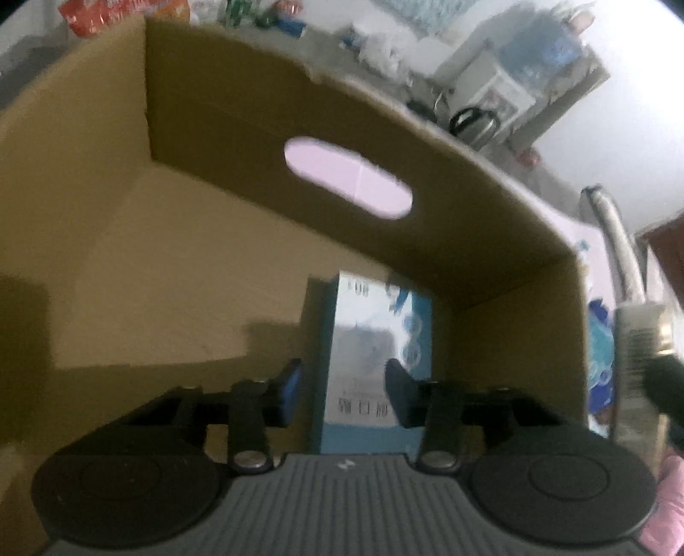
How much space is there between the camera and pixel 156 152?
17.3cm

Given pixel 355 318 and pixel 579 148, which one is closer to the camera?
pixel 355 318

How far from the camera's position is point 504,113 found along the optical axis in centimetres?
116.9

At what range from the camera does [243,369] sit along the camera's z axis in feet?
0.569

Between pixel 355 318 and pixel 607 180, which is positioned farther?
pixel 607 180

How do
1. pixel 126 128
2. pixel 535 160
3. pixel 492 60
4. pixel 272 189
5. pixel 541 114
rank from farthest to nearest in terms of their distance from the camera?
pixel 535 160 > pixel 541 114 > pixel 492 60 > pixel 272 189 > pixel 126 128

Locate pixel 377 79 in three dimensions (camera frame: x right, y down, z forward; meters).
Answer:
(0.133, -0.892, 1.128)

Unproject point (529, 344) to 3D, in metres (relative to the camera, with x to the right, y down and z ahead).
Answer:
(0.112, 0.032, 0.171)

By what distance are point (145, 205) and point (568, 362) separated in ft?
0.884

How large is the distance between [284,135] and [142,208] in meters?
0.104

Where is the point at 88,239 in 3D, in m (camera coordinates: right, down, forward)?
(-0.151, -0.031, 0.140)

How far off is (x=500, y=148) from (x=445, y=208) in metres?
1.594

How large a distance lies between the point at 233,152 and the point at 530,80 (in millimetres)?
1459

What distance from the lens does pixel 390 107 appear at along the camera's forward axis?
5.34 inches

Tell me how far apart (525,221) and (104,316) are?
0.248 m

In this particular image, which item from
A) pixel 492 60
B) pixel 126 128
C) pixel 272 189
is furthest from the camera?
pixel 492 60

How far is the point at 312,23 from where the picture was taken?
1.087 meters

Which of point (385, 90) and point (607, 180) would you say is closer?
point (385, 90)

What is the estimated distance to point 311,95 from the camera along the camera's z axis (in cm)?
13.3

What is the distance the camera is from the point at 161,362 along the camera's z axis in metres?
0.155

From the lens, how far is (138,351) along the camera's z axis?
15.1 cm

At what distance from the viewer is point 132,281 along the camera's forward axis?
159 millimetres

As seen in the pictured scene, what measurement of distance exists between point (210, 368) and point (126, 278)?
2.95 inches
